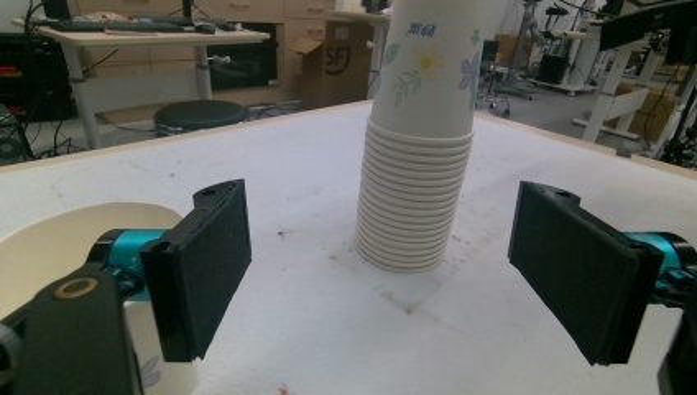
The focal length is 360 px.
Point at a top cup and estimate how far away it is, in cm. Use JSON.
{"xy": [424, 101], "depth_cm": 20.6}
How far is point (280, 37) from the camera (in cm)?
272.7
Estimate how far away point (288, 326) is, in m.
0.21
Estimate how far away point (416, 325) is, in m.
0.22
